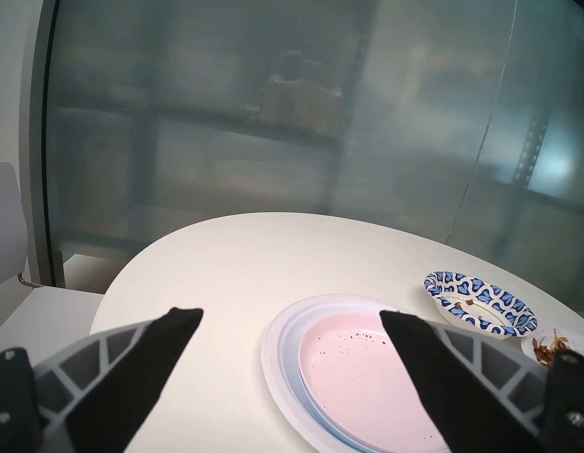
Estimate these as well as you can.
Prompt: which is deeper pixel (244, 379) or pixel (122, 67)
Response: pixel (122, 67)

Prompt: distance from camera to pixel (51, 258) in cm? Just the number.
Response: 89.9

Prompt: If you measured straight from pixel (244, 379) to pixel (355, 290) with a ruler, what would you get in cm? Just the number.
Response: 25.7

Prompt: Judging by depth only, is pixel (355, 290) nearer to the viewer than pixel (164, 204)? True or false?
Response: True

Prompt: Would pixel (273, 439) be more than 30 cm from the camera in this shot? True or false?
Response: False

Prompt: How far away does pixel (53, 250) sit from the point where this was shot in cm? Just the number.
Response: 90.7

